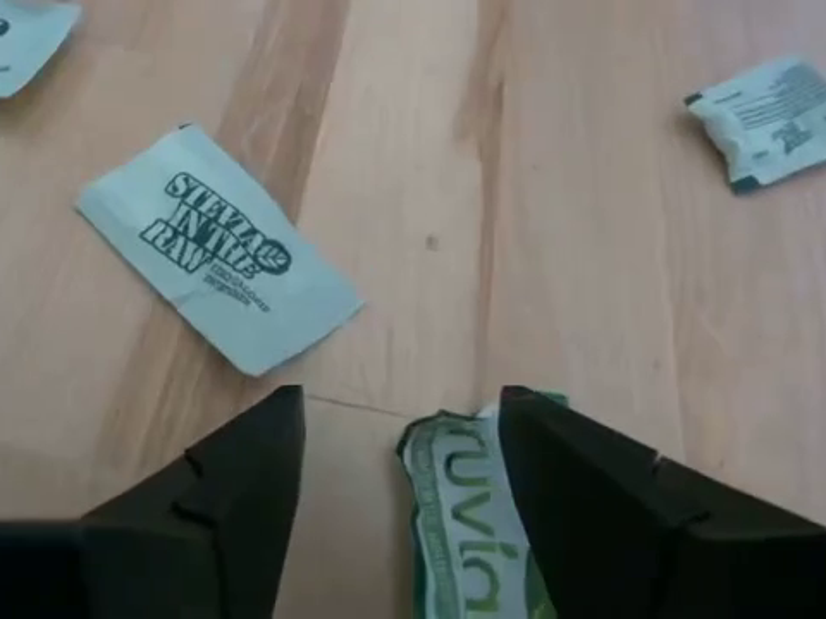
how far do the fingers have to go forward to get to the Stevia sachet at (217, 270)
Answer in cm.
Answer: 2.2 centimeters.
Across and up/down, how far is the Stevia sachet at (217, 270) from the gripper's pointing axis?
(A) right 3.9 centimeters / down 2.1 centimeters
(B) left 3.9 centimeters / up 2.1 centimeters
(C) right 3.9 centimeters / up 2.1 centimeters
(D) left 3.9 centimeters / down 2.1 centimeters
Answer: (B) left 3.9 centimeters / up 2.1 centimeters
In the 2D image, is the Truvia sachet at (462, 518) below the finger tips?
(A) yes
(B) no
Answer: (A) yes
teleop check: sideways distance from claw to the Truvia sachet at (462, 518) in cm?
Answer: Right 1.2 centimeters.
